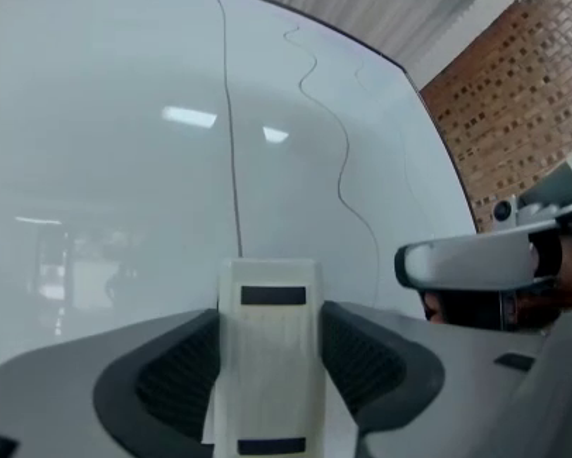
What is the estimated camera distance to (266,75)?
0.217 m

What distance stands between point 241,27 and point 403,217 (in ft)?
1.180

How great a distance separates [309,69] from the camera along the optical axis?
258mm

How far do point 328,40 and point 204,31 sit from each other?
261 mm

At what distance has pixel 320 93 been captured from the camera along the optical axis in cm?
25.3

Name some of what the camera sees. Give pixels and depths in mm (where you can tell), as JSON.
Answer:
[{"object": "whiteboard", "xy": [76, 165], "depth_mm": 115}, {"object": "brick wall", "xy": [554, 81]}, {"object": "eraser", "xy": [272, 376]}]

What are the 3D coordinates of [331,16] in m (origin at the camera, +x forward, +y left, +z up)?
(1.305, -0.439, 1.839)

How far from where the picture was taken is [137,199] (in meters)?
0.134

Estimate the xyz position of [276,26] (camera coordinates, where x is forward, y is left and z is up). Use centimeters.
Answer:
(25.8, 1.1, 33.3)

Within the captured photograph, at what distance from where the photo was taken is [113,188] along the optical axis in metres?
0.127

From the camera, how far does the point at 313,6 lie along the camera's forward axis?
120.1 centimetres

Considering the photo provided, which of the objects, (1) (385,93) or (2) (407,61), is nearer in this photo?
(1) (385,93)

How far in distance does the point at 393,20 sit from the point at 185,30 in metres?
2.347

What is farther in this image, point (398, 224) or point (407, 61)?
point (407, 61)

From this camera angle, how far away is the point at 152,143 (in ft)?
0.476

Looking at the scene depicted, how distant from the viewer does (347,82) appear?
0.980ft

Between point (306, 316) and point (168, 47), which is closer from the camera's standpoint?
point (306, 316)

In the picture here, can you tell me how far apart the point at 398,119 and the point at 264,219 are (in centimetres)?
35.3
